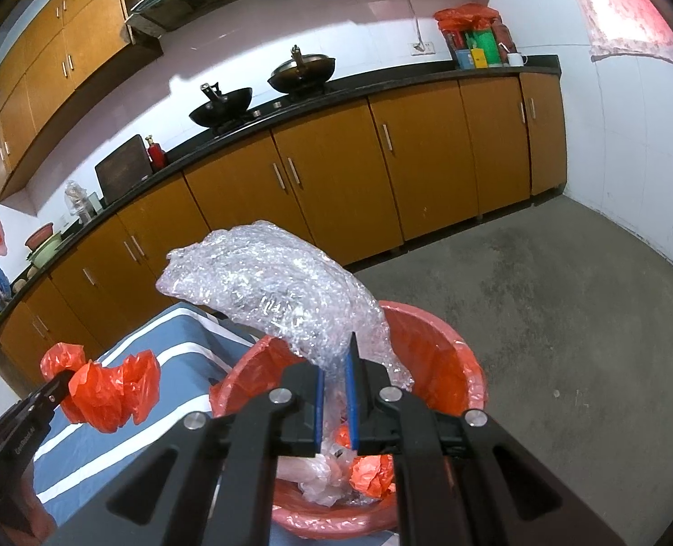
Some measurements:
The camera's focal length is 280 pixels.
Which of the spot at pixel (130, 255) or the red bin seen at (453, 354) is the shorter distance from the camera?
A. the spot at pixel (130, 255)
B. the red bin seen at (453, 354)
B
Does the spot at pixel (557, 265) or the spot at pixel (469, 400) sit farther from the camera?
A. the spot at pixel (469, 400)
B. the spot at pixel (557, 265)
B
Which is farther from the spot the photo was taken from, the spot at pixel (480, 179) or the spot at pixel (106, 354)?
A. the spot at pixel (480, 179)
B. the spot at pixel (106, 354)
A
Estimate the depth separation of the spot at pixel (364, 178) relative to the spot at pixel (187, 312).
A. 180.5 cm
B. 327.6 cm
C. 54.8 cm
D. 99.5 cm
C
